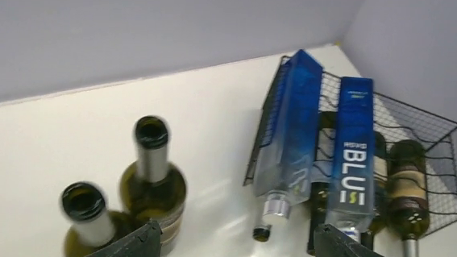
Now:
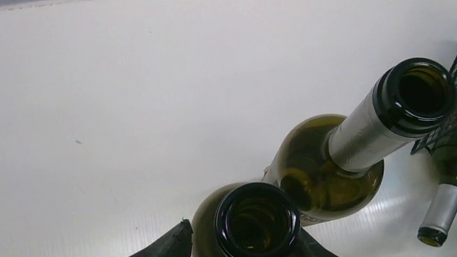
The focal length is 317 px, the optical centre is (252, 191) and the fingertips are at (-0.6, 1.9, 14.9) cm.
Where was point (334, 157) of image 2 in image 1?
[143, 178]
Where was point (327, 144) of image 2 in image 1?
[139, 173]
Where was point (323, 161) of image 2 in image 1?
[141, 183]
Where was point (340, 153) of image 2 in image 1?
[144, 174]
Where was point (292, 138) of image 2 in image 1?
[127, 178]
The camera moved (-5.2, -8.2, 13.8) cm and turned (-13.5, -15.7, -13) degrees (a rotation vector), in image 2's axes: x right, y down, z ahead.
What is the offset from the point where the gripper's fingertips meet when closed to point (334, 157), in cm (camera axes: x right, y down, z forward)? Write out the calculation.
In image 1: (143, 178)
Lens distortion: small
With the camera's turn undone = (143, 178) rotated by (13.5, 15.7, 13) degrees = (245, 89)
Disparity in x = 245 - 334 = -89 px
Pixels from centre = 245 - 252 = -7 px
Depth = (focal length * move right - pixels from centre * move ahead) / disparity = (317 * (-5.2) - (-7) * 13.8) / (-89) = (-1648.4 - (-96.6)) / (-89) = -1551.8 / (-89) = 17.4 cm
Right of the camera = (x - centre x) * depth / focal length = (334 - 252) * 17.4 / 317 = 4.5 cm
Down from the camera = (y - centre y) * depth / focal length = (157 - 191) * 17.4 / 317 = -1.9 cm
From the fingertips = (right, down, depth) - fingertips = (4.5, -1.9, 17.4) - (-0.6, 1.9, 14.9) = (5.1, -3.8, 2.5) cm
Between the fingers? no
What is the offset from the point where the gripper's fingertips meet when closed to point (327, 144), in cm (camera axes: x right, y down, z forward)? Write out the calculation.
In image 1: (139, 173)
Lens distortion: small
With the camera's turn undone = (139, 173) rotated by (13.5, 15.7, 13) degrees = (242, 83)
Disparity in x = 242 - 327 = -85 px
Pixels from centre = 242 - 252 = -10 px
Depth = (focal length * move right - pixels from centre * move ahead) / disparity = (317 * (-5.2) - (-10) * 13.8) / (-85) = (-1648.4 - (-138)) / (-85) = -1510.4 / (-85) = 17.8 cm
Right of the camera = (x - centre x) * depth / focal length = (327 - 252) * 17.8 / 317 = 4.2 cm
Down from the camera = (y - centre y) * depth / focal length = (144 - 191) * 17.8 / 317 = -2.6 cm
From the fingertips = (right, down, depth) - fingertips = (4.2, -2.6, 17.8) - (-0.6, 1.9, 14.9) = (4.8, -4.5, 2.9) cm
Between the fingers? no
